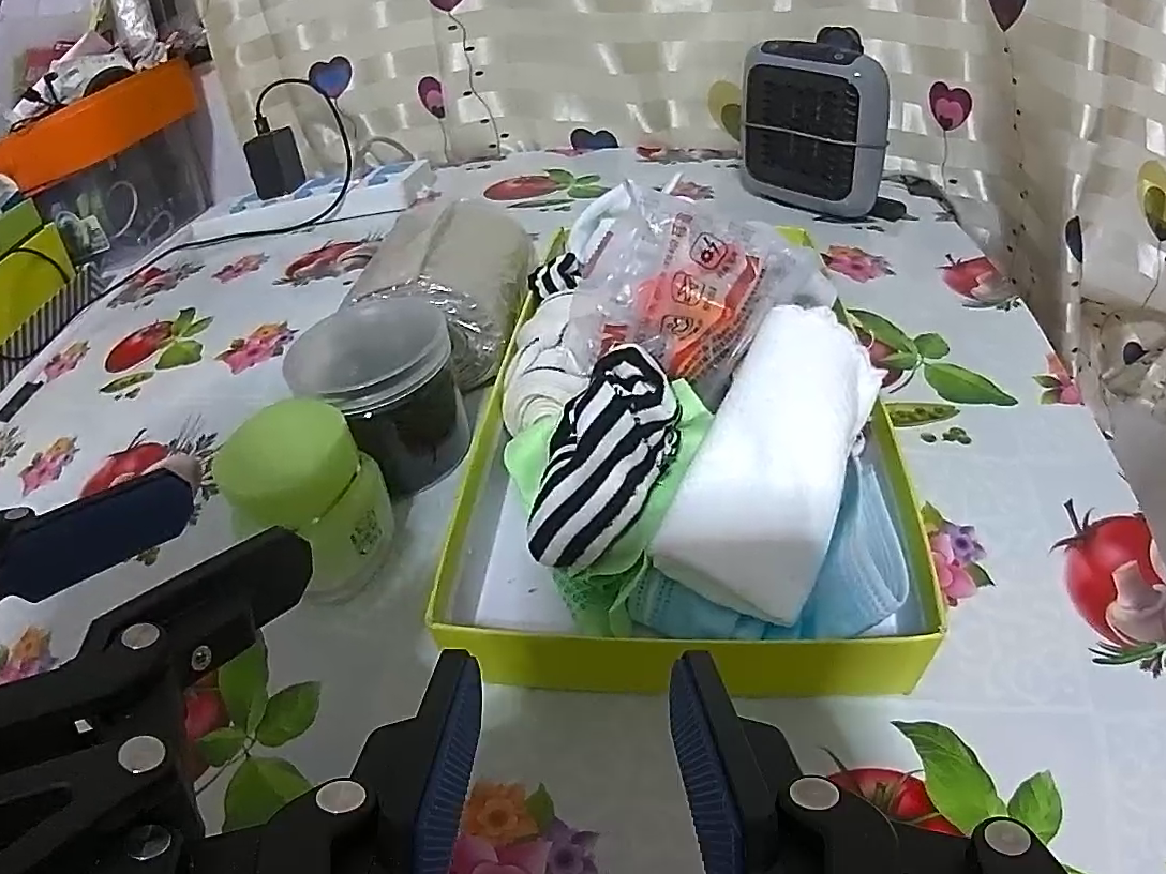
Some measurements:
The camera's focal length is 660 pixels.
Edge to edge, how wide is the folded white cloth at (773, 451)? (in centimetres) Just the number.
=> 4.5
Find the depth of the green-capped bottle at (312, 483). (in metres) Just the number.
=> 0.198
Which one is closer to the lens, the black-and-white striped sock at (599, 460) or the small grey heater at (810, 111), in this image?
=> black-and-white striped sock
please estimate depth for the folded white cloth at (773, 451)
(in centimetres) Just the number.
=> 18.9
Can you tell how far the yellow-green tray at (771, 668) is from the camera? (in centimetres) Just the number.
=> 17.7
